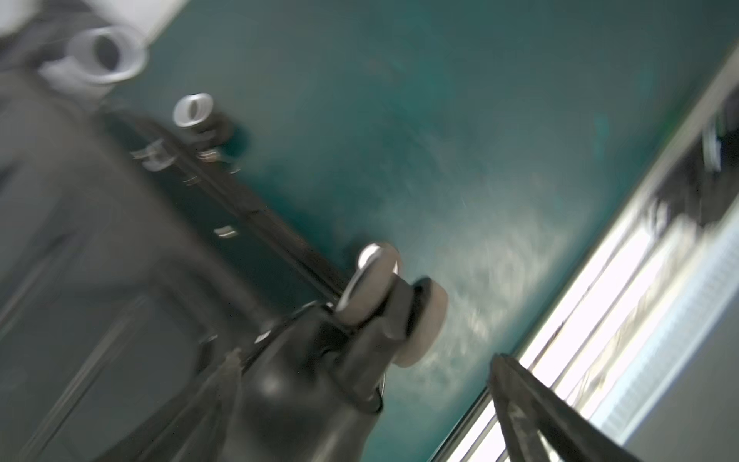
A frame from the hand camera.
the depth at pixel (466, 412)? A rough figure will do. I'd estimate 0.32m.
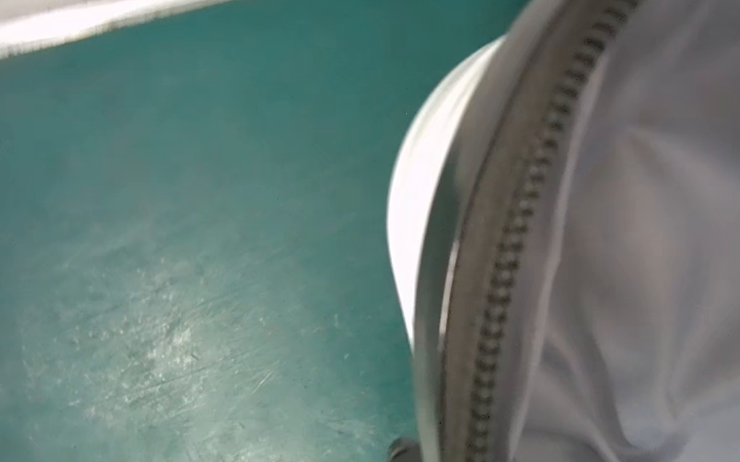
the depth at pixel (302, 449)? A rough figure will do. I'd estimate 0.26m.
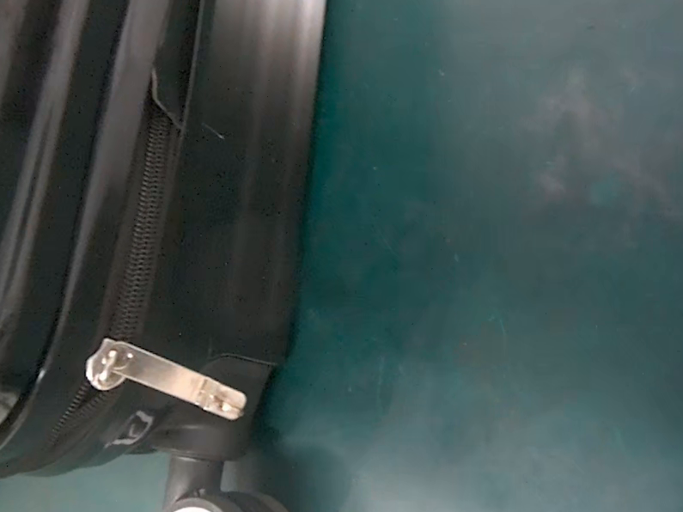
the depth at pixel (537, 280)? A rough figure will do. I'd estimate 0.25m.
